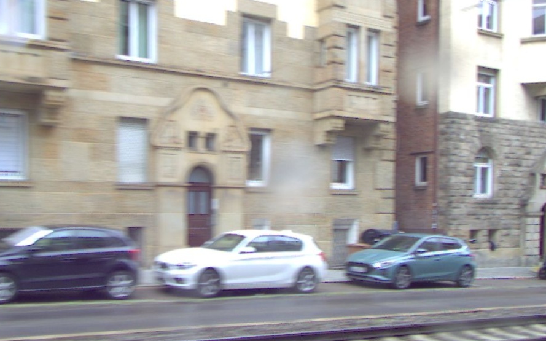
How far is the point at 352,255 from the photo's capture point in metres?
17.2

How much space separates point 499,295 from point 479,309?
3445 mm

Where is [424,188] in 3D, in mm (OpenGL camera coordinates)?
(6071, -776, -26277)

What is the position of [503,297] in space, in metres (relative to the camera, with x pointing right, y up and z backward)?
(5.24, -2.85, -14.77)

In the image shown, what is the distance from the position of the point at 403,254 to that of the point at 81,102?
377 inches

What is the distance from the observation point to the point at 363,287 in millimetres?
15163

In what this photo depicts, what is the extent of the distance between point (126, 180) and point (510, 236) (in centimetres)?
1840

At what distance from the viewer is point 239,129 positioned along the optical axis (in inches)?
759

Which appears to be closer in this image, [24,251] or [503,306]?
[24,251]

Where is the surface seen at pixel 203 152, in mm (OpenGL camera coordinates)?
(-2141, 555, -18538)

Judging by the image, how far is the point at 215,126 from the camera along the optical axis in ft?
61.8

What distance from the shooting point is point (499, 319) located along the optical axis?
1130cm

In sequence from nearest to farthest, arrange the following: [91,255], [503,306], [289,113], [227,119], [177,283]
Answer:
[91,255] → [503,306] → [177,283] → [227,119] → [289,113]

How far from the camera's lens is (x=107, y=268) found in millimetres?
11671

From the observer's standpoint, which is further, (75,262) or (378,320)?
(75,262)

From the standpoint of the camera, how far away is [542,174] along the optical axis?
29.5m

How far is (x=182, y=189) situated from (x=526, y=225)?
56.4ft

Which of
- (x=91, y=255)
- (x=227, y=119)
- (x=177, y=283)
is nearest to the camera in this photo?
(x=91, y=255)

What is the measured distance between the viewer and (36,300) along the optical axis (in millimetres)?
9567

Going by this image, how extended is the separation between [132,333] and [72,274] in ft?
16.0

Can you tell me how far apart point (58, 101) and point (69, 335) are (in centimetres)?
1021

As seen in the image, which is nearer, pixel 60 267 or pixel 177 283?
pixel 60 267

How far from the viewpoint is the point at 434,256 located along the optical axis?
17.8 metres
